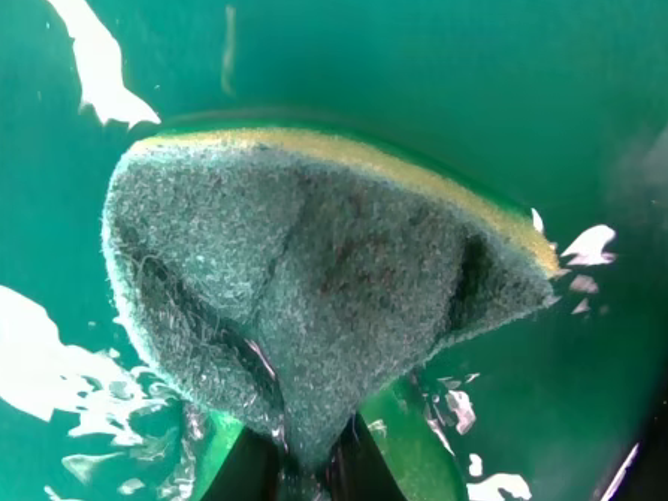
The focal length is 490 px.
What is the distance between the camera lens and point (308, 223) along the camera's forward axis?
0.075 metres

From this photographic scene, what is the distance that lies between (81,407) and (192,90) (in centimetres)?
6.8

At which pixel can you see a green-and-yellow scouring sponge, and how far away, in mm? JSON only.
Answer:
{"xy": [308, 268], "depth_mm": 76}

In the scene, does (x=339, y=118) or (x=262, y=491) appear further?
(x=339, y=118)

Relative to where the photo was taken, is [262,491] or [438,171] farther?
[438,171]

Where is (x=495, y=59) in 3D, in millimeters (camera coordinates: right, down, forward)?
(28, -34, 87)

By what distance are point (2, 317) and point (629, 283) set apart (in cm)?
12.7

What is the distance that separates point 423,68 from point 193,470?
0.094m

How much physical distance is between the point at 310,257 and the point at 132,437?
60 mm

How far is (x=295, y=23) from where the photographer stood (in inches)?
3.20

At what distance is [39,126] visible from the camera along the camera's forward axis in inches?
3.19

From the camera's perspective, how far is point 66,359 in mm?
94

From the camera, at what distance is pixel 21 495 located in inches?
4.05

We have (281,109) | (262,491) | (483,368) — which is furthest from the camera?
(483,368)

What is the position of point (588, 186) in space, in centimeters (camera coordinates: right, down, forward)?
(4.9, -1.2, 9.6)

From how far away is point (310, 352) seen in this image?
0.253 ft

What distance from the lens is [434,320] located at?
8.2cm

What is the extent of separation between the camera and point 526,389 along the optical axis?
109mm
